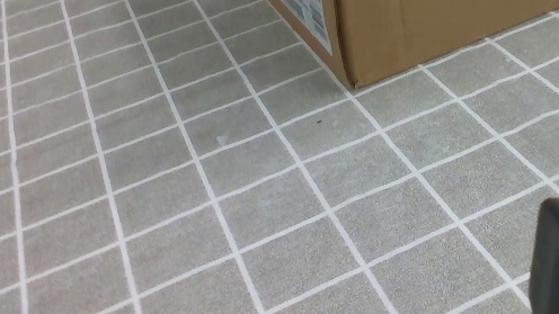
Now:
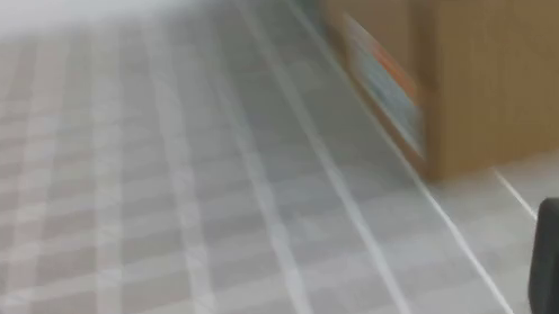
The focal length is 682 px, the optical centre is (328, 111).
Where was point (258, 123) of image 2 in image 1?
[175, 52]
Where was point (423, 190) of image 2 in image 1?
[347, 96]
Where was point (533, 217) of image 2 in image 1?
[458, 106]
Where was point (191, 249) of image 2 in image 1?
[110, 189]
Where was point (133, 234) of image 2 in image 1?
[49, 183]
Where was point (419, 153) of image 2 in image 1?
[338, 58]
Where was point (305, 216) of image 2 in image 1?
[228, 139]
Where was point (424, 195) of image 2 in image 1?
[348, 100]
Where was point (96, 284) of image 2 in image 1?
[13, 238]
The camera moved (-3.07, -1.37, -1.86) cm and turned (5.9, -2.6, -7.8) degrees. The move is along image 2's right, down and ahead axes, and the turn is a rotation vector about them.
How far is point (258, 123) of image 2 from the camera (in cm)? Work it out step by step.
In image 1: (175, 52)
Lens distortion: small
Without the rotation = (175, 52) rotated by (-5.9, 2.6, 7.8) degrees = (212, 105)
Shift in x = 212 − 258 = -46 px
Pixels from centre = 212 − 328 = -116 px
Depth = (focal length × move right − pixels from centre × move ahead) ÷ shift = (682 × (-3.07) − (-116) × (-1.86)) ÷ (-46) = (-2093.74 − 215.76) ÷ (-46) = -2309.5 ÷ (-46) = 50.2 cm
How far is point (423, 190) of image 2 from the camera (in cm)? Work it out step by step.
In image 1: (347, 96)
Lens distortion: small
Without the rotation = (347, 96) rotated by (-5.9, 2.6, 7.8) degrees = (375, 171)
Shift in x = 375 − 423 = -48 px
Pixels from centre = 375 − 328 = 47 px
Depth = (focal length × move right − pixels from centre × move ahead) ÷ shift = (682 × (-3.07) − 47 × (-1.86)) ÷ (-48) = (-2093.74 − (-87.42)) ÷ (-48) = -2006.32 ÷ (-48) = 41.8 cm
